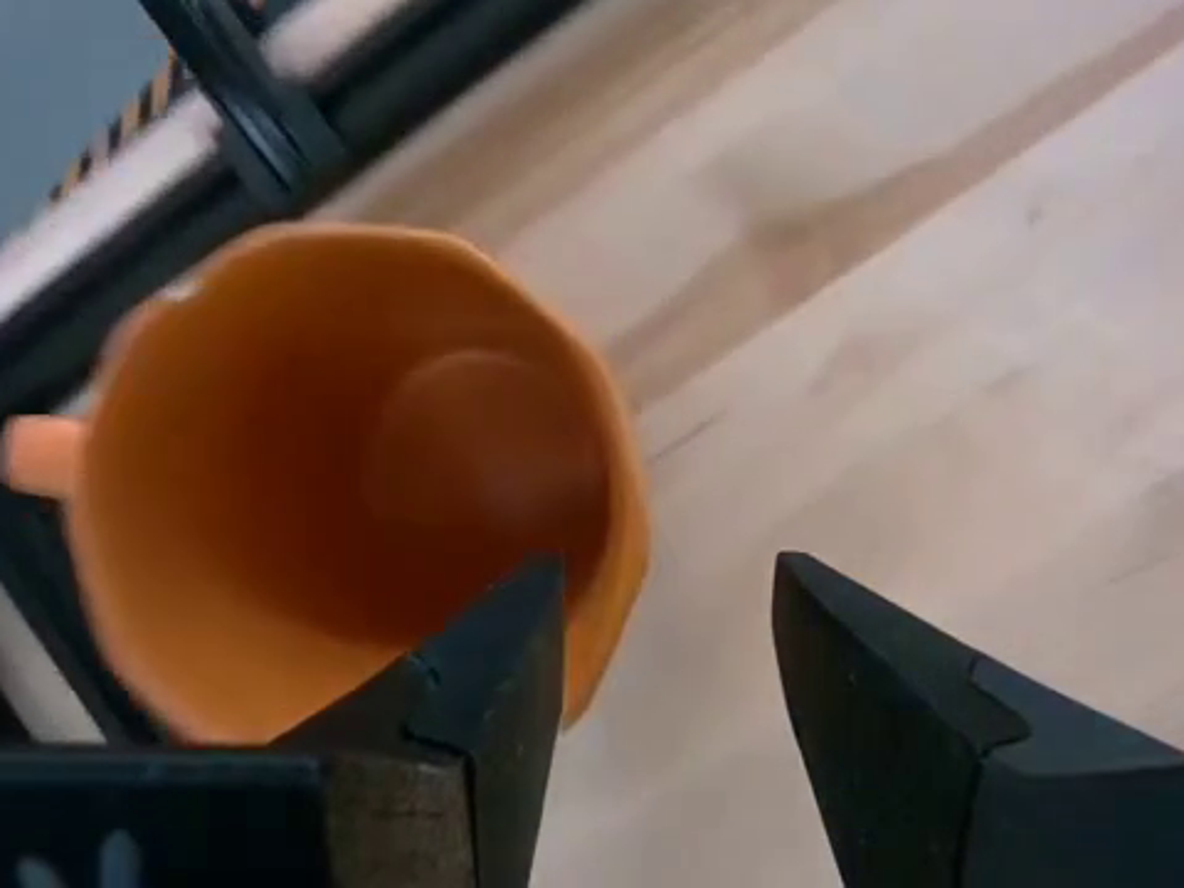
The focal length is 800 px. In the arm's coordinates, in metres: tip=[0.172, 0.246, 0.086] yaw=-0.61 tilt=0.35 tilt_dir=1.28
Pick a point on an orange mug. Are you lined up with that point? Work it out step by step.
Orange mug: at (307, 469)
Going straight down, the gripper lands at: (690, 518)
Error right in the image ~ -0.092 m
Error up in the image ~ 0.014 m
Image right, in the arm's axes = (cos(yaw), sin(yaw)) = (cos(-0.61), sin(-0.61)) = (0.820, -0.573)
Image up, in the arm's axes = (-sin(yaw), cos(yaw)) = (0.573, 0.820)
Move = error right * image right + error up * image up = -0.092 * (0.820, -0.573) + 0.014 * (0.573, 0.820) = (-0.067, 0.064) m
Target = tip + move = (0.172, 0.246) + (-0.067, 0.064) = (0.105, 0.310) m
Length of the move = sqrt((-0.067)**2 + 0.064**2) = 0.093 m
Lined up (within 0.02 m)? 0.093 >= 0.02, so no
